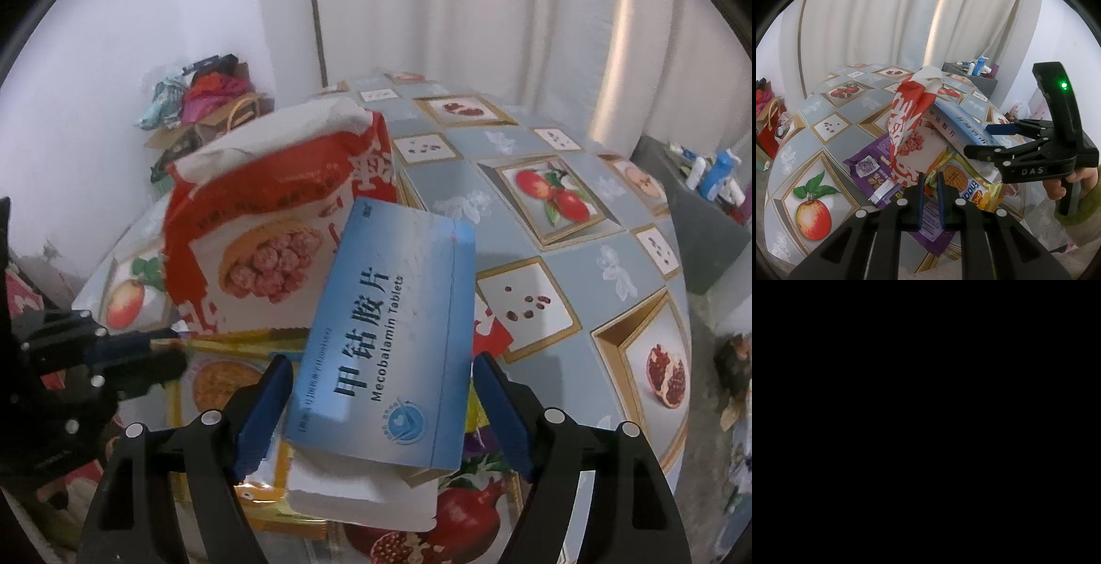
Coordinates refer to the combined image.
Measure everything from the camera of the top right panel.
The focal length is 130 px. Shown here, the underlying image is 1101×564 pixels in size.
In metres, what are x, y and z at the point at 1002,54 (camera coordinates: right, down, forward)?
(0.804, -0.982, 1.011)

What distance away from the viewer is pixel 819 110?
0.205 m

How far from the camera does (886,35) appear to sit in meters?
0.713

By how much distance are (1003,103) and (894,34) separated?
1225 millimetres

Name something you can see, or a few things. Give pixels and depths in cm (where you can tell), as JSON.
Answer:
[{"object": "grey cabinet", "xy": [986, 84], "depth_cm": 102.8}, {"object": "blue medicine box", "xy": [957, 125], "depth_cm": 16.8}, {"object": "fruit-patterned table", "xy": [827, 133], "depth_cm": 17.5}, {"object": "yellow snack wrapper", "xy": [967, 187], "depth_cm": 13.7}, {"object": "red bag", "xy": [769, 129]}, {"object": "purple wrapper", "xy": [870, 172], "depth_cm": 15.1}]

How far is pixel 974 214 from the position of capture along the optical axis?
0.063 metres

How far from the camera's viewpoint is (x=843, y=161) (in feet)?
0.462

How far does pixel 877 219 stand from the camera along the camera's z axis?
64 mm

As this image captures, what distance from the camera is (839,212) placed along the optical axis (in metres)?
0.110

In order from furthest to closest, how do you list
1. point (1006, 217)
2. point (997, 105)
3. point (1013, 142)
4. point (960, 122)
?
point (997, 105), point (1013, 142), point (960, 122), point (1006, 217)

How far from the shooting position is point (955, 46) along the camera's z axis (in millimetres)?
894

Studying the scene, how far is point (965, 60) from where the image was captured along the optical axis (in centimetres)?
107.1

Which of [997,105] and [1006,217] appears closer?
[1006,217]

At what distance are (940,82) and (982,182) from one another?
0.383ft

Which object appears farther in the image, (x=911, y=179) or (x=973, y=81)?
(x=973, y=81)

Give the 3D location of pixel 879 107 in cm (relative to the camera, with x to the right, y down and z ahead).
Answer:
(-10.0, -7.9, 25.2)

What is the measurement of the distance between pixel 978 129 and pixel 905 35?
1.032 meters

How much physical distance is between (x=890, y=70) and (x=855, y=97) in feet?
0.762
